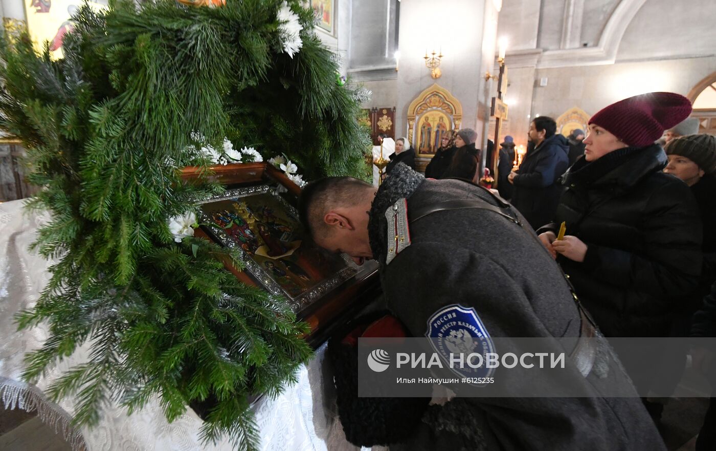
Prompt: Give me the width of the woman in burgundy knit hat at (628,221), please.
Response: Roughly 0.49 metres

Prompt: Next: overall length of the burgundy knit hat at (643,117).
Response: Roughly 0.32 metres

